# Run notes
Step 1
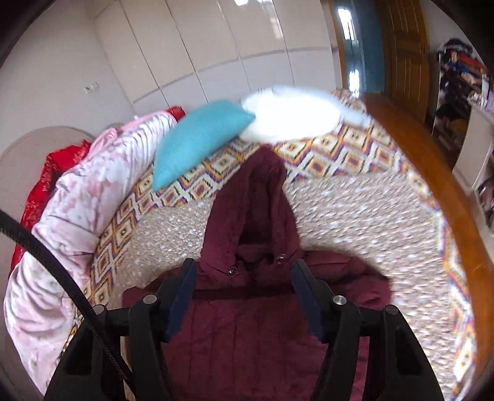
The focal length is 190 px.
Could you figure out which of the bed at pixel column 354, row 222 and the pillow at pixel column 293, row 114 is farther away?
The pillow, by depth.
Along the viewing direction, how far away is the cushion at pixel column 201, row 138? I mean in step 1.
I'd estimate 22.9 inches.
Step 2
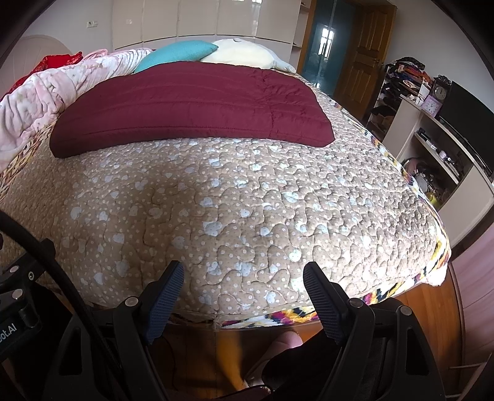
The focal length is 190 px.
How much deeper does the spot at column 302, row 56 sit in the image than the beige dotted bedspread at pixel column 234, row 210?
by 69.5 inches
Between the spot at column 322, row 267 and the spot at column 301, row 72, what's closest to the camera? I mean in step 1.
The spot at column 322, row 267, by the look of it.
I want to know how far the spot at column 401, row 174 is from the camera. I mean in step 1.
About 15.4 inches from the camera.
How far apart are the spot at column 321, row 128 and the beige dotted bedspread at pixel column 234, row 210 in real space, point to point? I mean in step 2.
7.2 inches
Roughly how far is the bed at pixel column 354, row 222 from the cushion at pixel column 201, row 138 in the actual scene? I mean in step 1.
Approximately 20.2 inches.
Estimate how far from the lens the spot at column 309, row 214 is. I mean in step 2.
Around 7.7 inches.
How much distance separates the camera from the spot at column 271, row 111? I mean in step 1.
That's 21.8 inches.
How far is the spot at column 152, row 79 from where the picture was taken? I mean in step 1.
The camera is 53.8 inches from the spot at column 152, row 79.
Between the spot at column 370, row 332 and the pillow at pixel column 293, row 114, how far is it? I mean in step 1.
~24.5 inches
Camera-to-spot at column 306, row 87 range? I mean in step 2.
About 12.7 inches.
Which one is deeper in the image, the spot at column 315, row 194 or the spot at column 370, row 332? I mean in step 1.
The spot at column 315, row 194 is deeper.
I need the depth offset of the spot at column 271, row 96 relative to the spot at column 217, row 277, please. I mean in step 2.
Estimated 4.8 inches.
